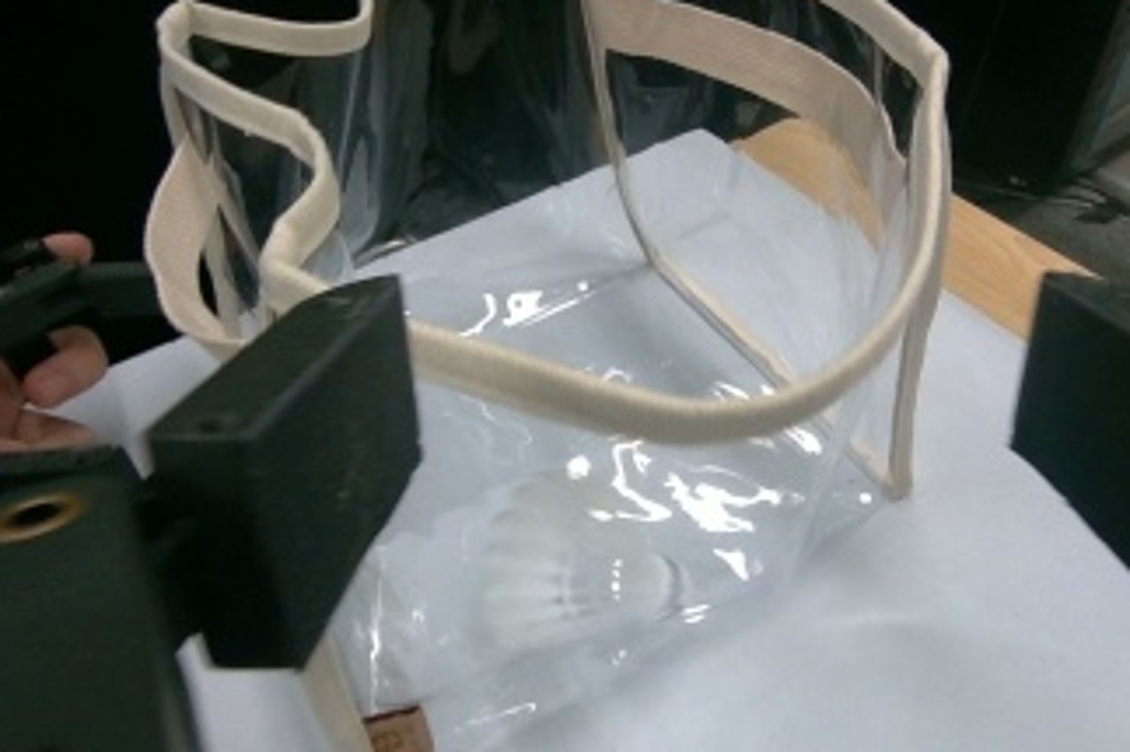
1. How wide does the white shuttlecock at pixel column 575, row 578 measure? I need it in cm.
Roughly 6.9 centimeters.
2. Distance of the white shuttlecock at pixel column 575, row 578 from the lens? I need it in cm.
It's roughly 31.9 centimeters from the lens.
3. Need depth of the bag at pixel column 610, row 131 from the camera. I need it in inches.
14.9 inches, roughly.
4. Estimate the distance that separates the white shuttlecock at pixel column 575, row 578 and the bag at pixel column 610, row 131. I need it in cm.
~21.2 centimeters
